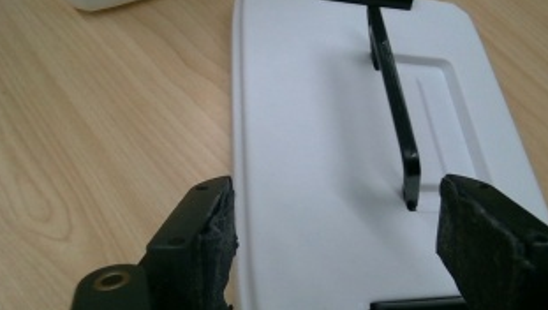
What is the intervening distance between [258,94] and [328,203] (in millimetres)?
73

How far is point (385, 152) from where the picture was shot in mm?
208

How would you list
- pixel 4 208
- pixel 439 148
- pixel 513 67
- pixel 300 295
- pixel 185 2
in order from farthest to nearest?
pixel 513 67 → pixel 185 2 → pixel 439 148 → pixel 4 208 → pixel 300 295

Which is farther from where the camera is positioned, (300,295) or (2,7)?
(2,7)

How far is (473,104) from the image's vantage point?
239 millimetres

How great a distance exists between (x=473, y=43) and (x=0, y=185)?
0.988ft

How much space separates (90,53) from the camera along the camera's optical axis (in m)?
0.243

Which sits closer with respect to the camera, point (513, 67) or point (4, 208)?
point (4, 208)

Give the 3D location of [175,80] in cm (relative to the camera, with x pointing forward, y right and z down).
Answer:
(24.4, -6.0, -4.6)

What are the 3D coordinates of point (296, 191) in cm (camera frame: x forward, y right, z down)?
(18.8, 1.2, 1.8)

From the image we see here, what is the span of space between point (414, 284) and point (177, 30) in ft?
0.704

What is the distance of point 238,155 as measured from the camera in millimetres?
203

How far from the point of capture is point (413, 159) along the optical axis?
0.163m

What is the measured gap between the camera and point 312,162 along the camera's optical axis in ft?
0.648

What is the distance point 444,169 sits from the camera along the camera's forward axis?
0.213 m

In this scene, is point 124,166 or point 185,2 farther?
point 185,2

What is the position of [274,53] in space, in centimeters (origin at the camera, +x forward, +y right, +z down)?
(23.1, 0.1, -6.0)

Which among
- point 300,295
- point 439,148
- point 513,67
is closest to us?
point 300,295

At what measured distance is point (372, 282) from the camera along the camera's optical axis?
0.560ft

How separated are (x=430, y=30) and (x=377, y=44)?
8.8cm

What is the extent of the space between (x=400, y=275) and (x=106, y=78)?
19.8 centimetres

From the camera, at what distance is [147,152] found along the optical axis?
216 mm

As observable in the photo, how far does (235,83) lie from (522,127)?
0.214m
